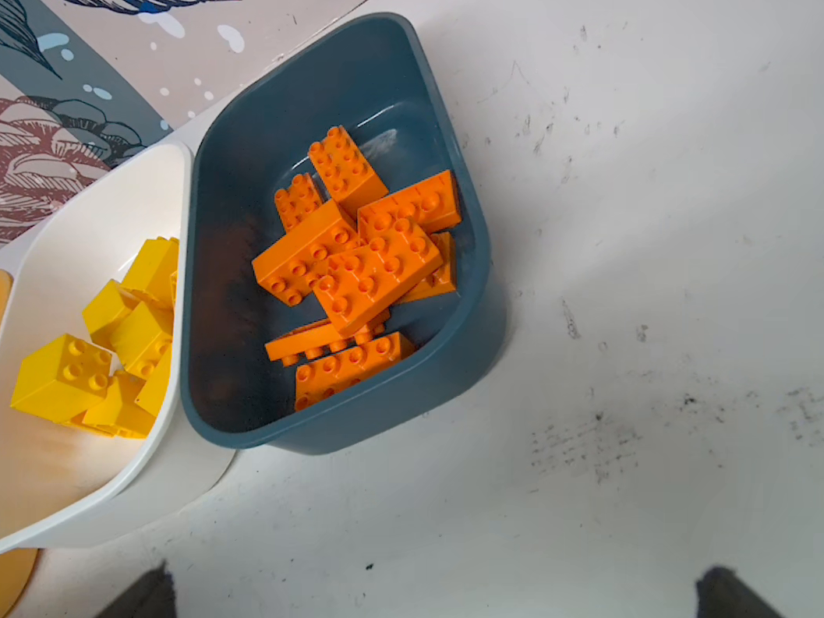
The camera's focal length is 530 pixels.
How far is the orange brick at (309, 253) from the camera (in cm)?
31.1
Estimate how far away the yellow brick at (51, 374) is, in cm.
31.3
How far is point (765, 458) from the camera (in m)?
0.198
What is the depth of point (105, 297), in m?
0.377
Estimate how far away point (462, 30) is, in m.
0.397
